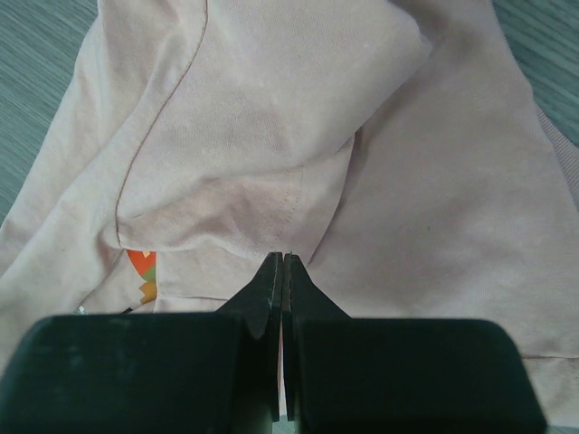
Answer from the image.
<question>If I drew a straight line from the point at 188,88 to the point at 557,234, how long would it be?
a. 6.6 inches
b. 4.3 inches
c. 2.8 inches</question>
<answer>a</answer>
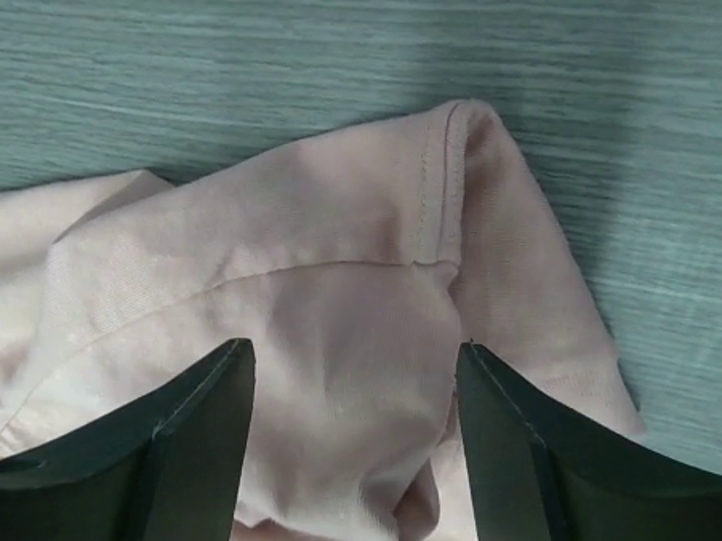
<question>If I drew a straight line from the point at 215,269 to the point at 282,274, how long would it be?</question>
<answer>0.7 inches.</answer>
